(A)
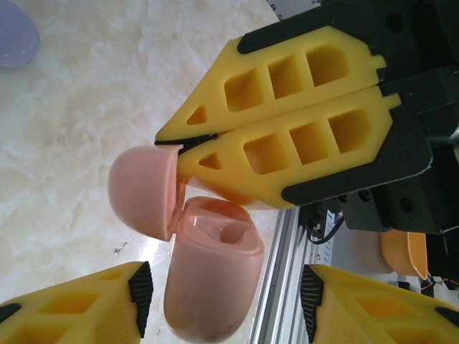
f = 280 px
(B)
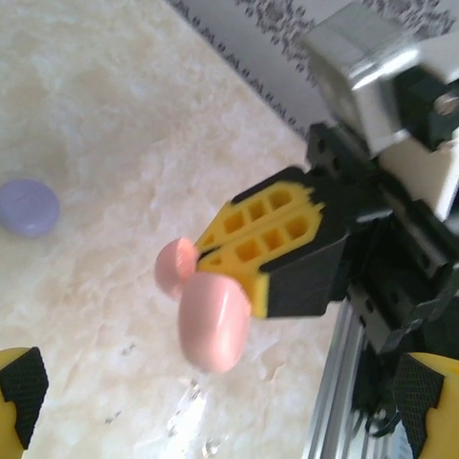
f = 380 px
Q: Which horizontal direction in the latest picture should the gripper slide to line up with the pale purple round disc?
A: left
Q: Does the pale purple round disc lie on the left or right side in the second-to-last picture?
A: left
